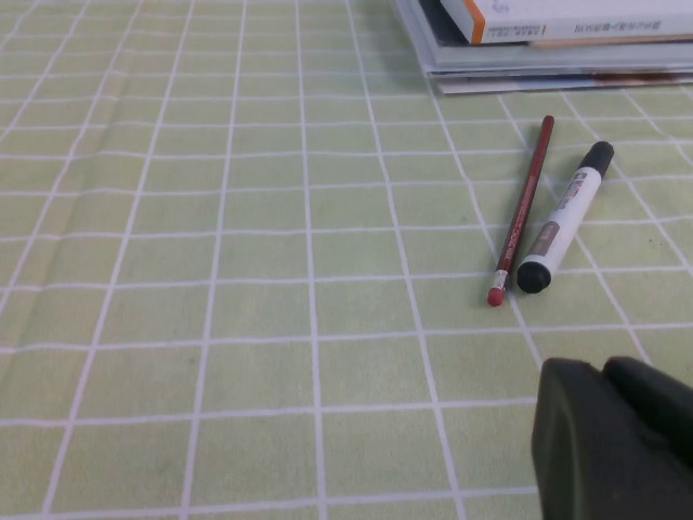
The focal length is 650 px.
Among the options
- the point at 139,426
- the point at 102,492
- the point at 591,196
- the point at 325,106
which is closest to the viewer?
the point at 102,492

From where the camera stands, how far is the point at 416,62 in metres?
0.520

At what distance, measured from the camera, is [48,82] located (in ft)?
1.586

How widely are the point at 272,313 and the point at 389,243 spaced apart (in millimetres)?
78

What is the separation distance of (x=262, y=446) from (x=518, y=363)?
0.114 m

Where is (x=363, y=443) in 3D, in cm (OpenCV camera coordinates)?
(0.9, 6.7, 25.2)

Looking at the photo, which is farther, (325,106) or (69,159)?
(325,106)

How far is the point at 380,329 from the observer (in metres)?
0.297

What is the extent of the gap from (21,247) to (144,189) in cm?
7.4

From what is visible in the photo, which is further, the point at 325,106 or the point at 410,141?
the point at 325,106

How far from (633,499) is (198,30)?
563 millimetres

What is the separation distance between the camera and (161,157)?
0.405 meters

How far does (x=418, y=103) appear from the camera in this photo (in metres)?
0.466

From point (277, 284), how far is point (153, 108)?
204mm

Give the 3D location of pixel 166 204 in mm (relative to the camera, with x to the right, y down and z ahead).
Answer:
(-97, -36, 368)

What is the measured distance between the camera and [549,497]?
4.31 inches

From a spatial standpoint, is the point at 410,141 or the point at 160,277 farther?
the point at 410,141

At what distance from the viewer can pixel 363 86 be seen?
48.6 centimetres

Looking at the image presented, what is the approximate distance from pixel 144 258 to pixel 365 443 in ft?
0.502

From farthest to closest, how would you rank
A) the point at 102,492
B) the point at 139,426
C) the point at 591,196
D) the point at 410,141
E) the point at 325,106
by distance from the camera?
the point at 325,106 > the point at 410,141 > the point at 591,196 > the point at 139,426 > the point at 102,492

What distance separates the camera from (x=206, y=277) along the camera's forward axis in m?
0.322

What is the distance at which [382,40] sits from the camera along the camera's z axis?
0.551 metres

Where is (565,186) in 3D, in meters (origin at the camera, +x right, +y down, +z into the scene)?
(0.132, -0.048, 0.386)
